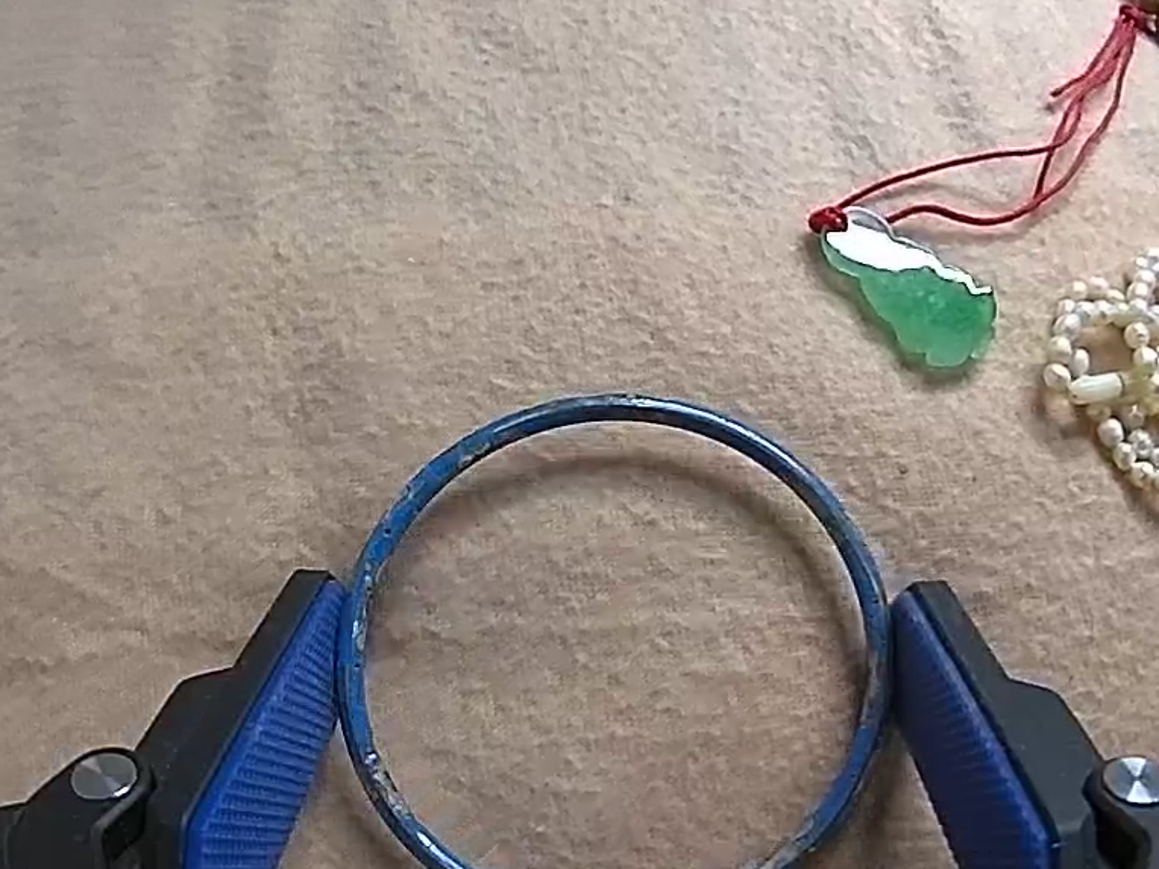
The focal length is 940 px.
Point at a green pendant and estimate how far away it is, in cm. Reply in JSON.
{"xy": [941, 314], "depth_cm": 13.8}
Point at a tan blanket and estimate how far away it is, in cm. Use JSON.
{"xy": [73, 129], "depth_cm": 14.7}
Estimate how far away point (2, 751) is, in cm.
10.3
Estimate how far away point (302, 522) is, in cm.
12.1
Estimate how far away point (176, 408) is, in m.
0.127
